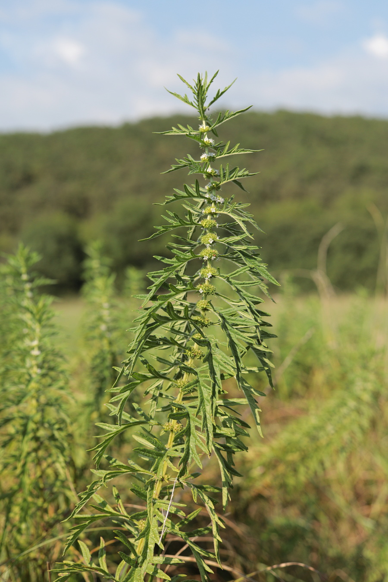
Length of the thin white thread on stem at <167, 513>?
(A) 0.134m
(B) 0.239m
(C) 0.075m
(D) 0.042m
(C) 0.075m
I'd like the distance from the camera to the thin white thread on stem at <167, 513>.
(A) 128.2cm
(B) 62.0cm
(B) 62.0cm
